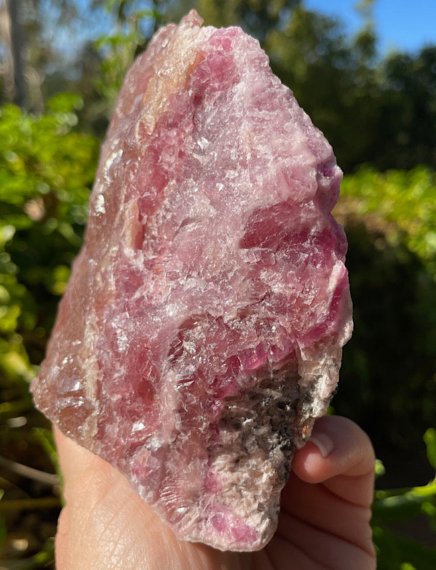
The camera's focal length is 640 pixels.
Query: teleop here, will the pink cobalto calcite specimen fit between the pads at 0.1 m open?
Result: Yes
Query: Quick question, how long is the pink cobalto calcite specimen?
Result: Roughly 0.125 m
Query: What's the depth of the pink cobalto calcite specimen in this frame?
Result: Roughly 0.156 m
